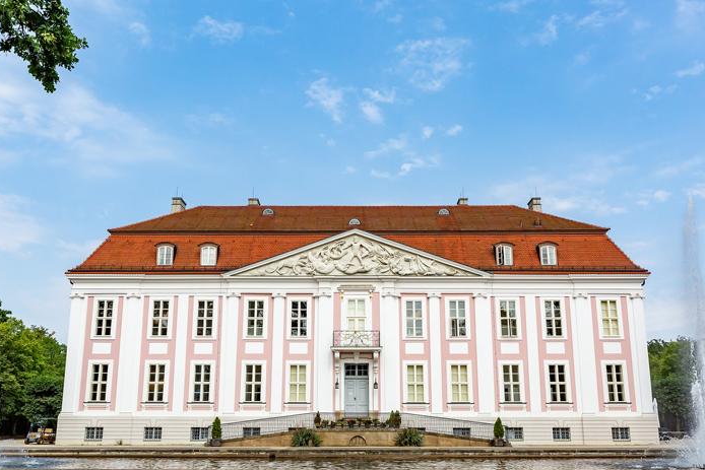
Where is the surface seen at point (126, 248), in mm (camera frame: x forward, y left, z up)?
(35778, 12604, -752)

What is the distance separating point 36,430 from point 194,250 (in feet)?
45.9

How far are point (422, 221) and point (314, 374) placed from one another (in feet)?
37.3

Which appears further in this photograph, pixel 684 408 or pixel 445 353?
pixel 684 408

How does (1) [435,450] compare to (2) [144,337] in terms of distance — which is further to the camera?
(2) [144,337]

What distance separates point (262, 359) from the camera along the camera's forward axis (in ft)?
111

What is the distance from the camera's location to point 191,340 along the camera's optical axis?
112ft

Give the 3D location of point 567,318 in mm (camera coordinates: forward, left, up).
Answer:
(34333, -11496, -4473)

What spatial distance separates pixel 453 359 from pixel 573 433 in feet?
23.0

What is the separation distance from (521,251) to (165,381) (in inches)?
806

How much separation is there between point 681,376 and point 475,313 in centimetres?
3343

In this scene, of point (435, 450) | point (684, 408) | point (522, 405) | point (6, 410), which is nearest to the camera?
point (435, 450)

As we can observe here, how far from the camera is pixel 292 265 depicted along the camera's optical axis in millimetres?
35011

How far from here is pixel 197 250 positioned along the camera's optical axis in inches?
1407

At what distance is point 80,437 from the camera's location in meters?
32.4

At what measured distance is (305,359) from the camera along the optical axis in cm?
3388

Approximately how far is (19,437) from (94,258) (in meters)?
16.6

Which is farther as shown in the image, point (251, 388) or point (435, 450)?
point (251, 388)

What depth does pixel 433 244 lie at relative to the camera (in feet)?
119

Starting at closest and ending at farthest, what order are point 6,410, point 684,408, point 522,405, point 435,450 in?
1. point 435,450
2. point 522,405
3. point 6,410
4. point 684,408

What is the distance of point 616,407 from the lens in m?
32.8

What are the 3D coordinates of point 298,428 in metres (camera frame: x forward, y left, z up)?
(29.49, 2.52, -9.00)

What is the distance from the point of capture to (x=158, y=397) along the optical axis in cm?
3341
